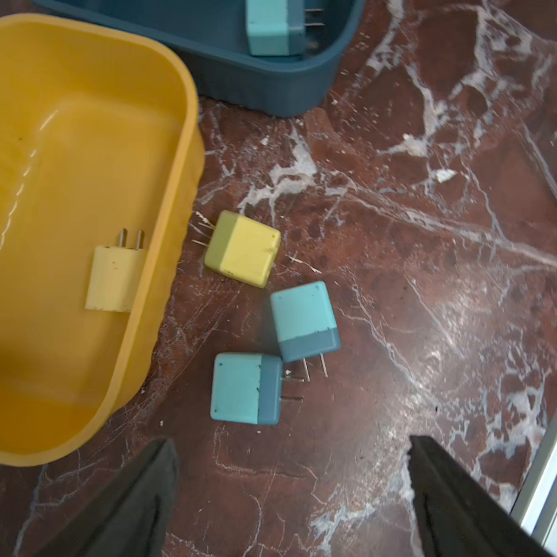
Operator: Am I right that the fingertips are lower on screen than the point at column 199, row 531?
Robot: No.
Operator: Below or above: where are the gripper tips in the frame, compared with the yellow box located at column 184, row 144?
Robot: Below.
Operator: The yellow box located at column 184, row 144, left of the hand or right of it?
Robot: Left.
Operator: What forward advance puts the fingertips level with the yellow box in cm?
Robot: Roughly 14.0 centimetres.
